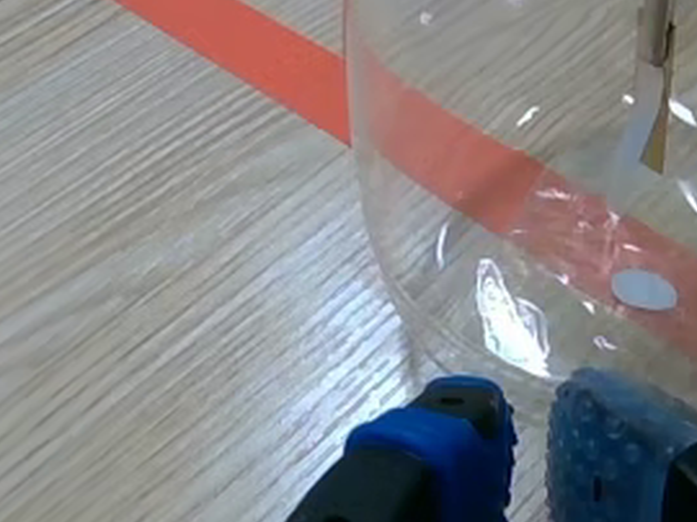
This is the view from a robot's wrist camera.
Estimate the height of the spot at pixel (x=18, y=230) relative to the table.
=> The spot at pixel (x=18, y=230) is 0.0 cm above the table.
